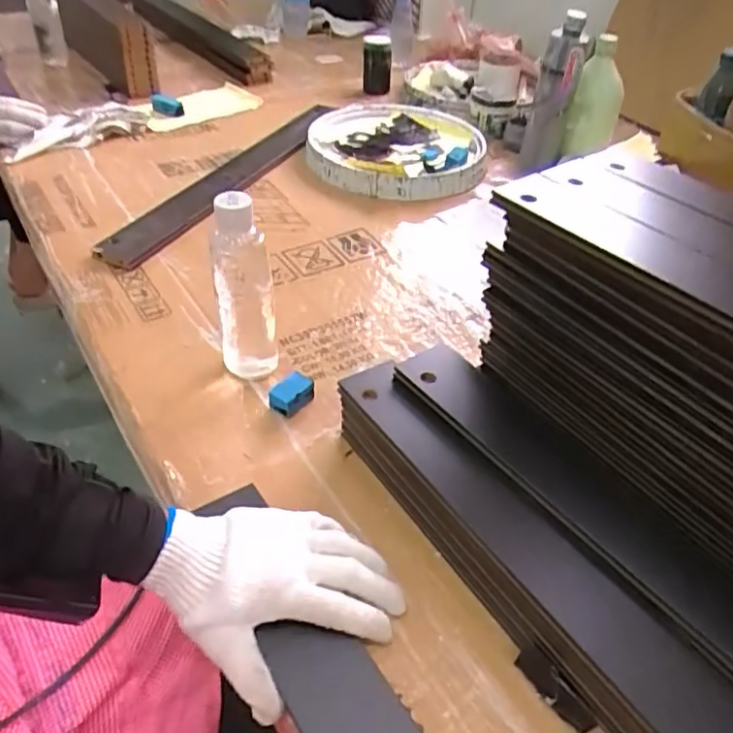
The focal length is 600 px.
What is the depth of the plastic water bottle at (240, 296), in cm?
57.2
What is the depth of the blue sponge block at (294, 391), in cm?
59.0
